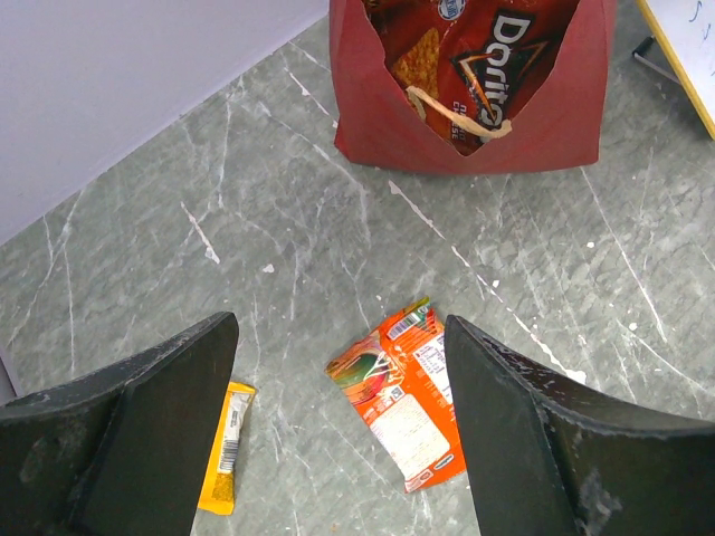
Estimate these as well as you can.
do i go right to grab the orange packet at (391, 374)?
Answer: yes
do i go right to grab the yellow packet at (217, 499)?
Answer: no
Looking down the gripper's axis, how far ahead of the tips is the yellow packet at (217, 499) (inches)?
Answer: 0.9in
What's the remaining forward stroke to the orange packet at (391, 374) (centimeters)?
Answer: 11.9cm
